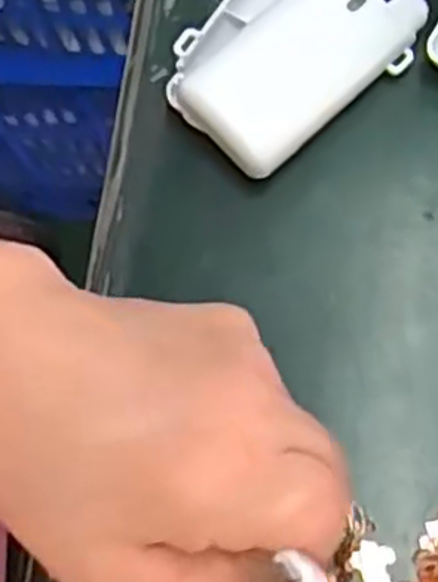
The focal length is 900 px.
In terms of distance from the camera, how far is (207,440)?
21.6 cm

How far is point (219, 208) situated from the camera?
0.322 metres

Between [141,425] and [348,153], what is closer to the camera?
[141,425]

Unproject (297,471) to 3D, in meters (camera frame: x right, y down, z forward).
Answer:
(0.020, 0.045, 0.228)

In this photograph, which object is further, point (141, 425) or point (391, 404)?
point (391, 404)

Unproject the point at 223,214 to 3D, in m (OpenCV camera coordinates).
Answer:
(0.002, -0.027, 0.321)

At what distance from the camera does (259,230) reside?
1.039 ft

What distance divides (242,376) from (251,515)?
0.034 meters

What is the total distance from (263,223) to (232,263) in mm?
18

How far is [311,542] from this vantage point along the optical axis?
0.236m

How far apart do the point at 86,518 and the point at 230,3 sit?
192 millimetres

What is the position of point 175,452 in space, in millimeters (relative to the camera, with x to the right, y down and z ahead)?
(-10, 37, 214)

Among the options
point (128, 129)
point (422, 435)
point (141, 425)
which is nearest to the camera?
point (141, 425)

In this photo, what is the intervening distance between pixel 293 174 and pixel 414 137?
4.6cm

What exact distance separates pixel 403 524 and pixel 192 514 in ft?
0.330

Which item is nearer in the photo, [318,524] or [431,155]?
[318,524]

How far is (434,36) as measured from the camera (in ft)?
1.014

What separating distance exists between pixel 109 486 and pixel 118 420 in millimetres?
15

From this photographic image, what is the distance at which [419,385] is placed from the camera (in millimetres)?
298

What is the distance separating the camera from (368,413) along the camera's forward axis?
0.978ft

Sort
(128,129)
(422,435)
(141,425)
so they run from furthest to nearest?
(128,129)
(422,435)
(141,425)

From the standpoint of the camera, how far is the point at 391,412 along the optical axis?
29.7cm

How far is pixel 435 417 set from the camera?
29.5 centimetres
